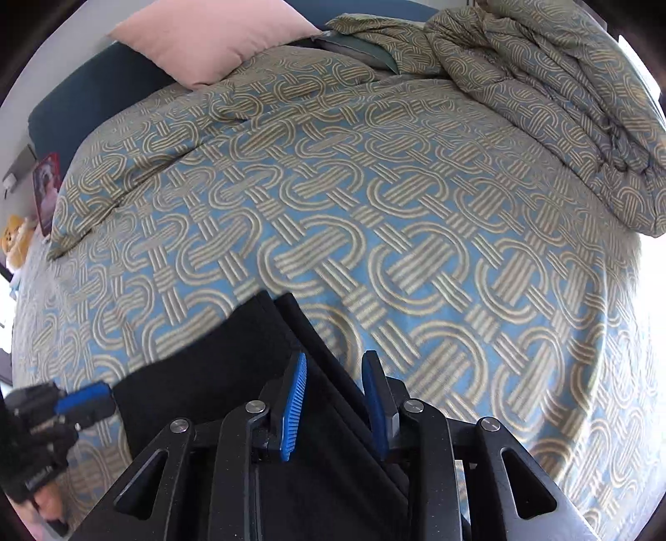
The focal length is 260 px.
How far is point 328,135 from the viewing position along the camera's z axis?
276mm

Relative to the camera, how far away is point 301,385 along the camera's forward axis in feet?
0.342

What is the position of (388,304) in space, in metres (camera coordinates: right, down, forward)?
(0.036, 0.010, 0.169)

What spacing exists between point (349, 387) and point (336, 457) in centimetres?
4.2

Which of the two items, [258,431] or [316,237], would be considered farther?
[316,237]

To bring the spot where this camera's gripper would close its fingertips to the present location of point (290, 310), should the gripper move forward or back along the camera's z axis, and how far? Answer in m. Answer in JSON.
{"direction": "forward", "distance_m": 0.037}

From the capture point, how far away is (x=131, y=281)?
0.190m

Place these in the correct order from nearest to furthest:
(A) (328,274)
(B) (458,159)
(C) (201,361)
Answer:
(C) (201,361) → (A) (328,274) → (B) (458,159)

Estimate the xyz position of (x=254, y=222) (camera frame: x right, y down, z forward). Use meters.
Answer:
(-0.070, -0.059, 0.213)

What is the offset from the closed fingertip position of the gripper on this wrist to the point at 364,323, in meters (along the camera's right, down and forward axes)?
(0.018, -0.014, 0.034)

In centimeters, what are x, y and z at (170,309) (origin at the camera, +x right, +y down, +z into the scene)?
(-13.0, 1.6, 17.5)

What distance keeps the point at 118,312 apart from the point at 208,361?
11.9cm

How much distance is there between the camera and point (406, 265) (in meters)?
0.185

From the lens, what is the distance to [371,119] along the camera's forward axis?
0.295m

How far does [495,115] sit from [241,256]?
0.515m

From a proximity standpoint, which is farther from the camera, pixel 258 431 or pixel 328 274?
pixel 328 274

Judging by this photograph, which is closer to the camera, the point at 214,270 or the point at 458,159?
the point at 214,270

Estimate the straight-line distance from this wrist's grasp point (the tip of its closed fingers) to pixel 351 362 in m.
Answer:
0.024

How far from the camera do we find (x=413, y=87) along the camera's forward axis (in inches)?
14.40

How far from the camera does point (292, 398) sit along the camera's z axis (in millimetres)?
86

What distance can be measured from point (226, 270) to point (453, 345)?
17.6 cm

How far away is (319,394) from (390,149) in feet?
0.856

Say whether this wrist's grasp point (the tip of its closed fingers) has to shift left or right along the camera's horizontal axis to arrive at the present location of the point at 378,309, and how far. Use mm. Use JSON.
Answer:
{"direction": "right", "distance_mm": 28}

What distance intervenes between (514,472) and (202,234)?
0.258 meters

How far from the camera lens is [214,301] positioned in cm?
17.8

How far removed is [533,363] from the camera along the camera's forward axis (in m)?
0.142

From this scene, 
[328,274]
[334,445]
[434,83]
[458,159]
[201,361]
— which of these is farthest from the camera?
[434,83]
